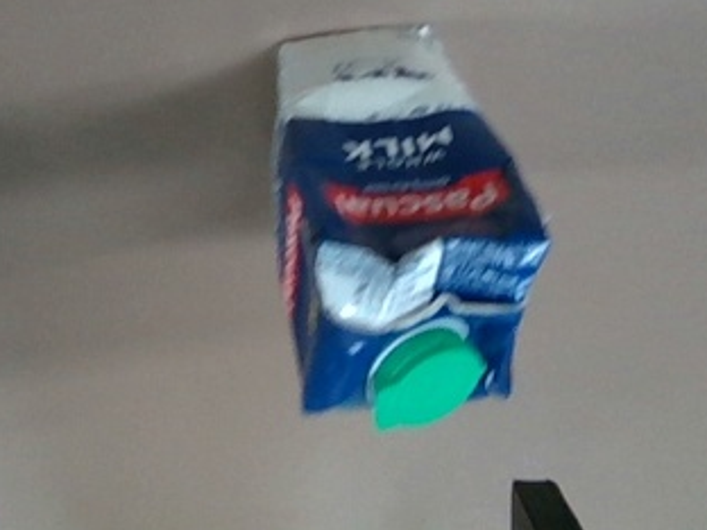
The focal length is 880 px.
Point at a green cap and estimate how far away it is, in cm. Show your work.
Location: (424, 379)
Opposite edges: (375, 396), (481, 356)
Span in pixels = √((481 − 375)² + (396 − 356)²) = 113 px
Actual span ≈ 3.2 cm
Depth = focal length × actual span ÷ span in pixels = 880 × 3.2 ÷ 113 = 24.9 cm
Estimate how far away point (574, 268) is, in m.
0.479
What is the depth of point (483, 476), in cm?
54.5
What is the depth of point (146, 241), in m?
0.448
